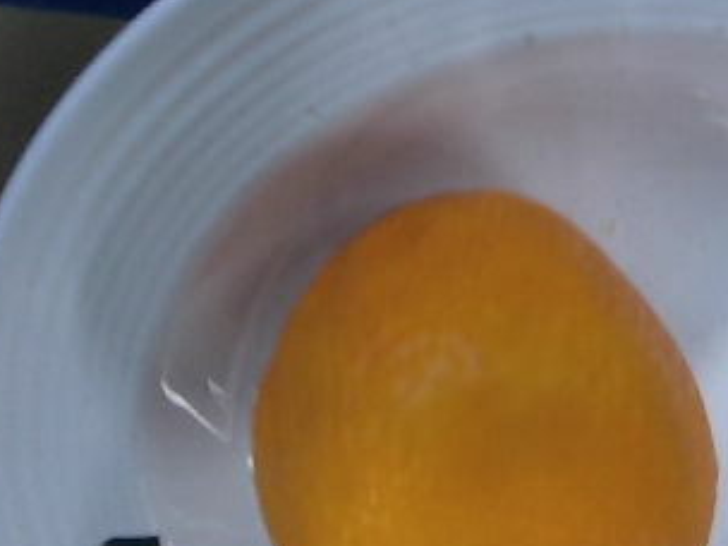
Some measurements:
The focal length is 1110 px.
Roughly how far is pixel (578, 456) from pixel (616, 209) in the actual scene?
2.3 inches
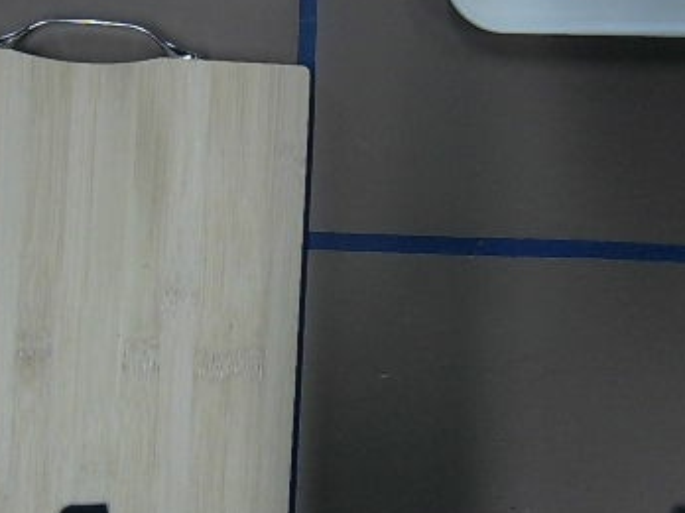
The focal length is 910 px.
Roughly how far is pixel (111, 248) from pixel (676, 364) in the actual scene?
12.5 inches
